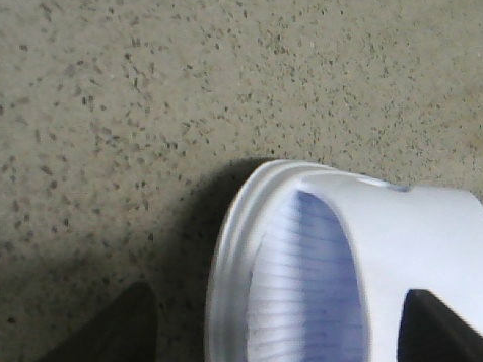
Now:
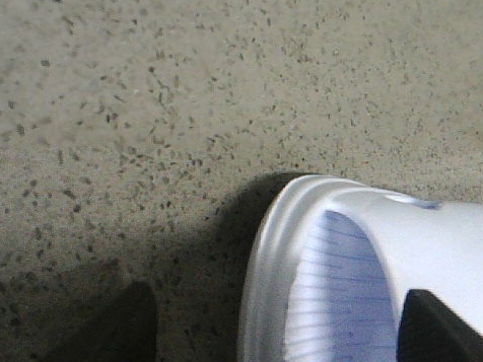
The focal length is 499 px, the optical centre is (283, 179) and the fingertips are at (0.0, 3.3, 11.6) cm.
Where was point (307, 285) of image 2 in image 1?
[279, 263]
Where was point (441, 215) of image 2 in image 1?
[412, 198]
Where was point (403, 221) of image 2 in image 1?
[374, 204]
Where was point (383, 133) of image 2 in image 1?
[361, 124]
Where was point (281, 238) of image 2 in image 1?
[249, 215]
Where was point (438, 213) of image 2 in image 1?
[409, 196]
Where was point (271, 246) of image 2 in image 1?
[240, 224]
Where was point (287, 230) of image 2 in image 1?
[256, 207]
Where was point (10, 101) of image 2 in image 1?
out of view
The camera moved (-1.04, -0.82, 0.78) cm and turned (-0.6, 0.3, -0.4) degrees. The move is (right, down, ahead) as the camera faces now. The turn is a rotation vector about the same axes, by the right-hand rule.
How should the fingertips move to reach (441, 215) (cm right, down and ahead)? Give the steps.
Same point in image 1: (412, 198)
Lens distortion: small
Corrected for the turn = (412, 198) rotated by (0.6, -0.3, 0.4) degrees = (409, 194)
Parallax in x = 409 - 441 = -32 px
Pixels from centre = 409 - 283 = 126 px
Depth = (focal length * move right - pixels from centre * move ahead) / parallax = (499 * (-1.04) - 126 * 0.78) / (-32) = (-518.96 - 98.28) / (-32) = -617.24 / (-32) = 19.3 cm
Right of the camera = (x - centre x) * depth / focal length = (441 - 283) * 19.3 / 499 = 6.1 cm
Down from the camera = (y - centre y) * depth / focal length = (215 - 179) * 19.3 / 499 = 1.4 cm
Offset = (right, down, depth) - fingertips = (6.1, 1.4, 19.3) - (0.0, 3.3, 11.6) = (6.1, -1.9, 7.7) cm
If I closed now, would that point be between the fingertips? no
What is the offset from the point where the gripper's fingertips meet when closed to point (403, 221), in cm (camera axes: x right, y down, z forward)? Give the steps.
Same point in image 1: (374, 204)
Lens distortion: small
Corrected for the turn = (374, 204) rotated by (0.6, -0.3, 0.4) degrees = (371, 199)
Parallax in x = 371 - 403 = -32 px
Pixels from centre = 371 - 283 = 88 px
Depth = (focal length * move right - pixels from centre * move ahead) / parallax = (499 * (-1.04) - 88 * 0.78) / (-32) = (-518.96 - 68.64) / (-32) = -587.6 / (-32) = 18.4 cm
Right of the camera = (x - centre x) * depth / focal length = (403 - 283) * 18.4 / 499 = 4.4 cm
Down from the camera = (y - centre y) * depth / focal length = (221 - 179) * 18.4 / 499 = 1.5 cm
Offset = (right, down, depth) - fingertips = (4.4, 1.5, 18.4) - (0.0, 3.3, 11.6) = (4.4, -1.8, 6.8) cm
If I closed now, would that point be between the fingertips? no
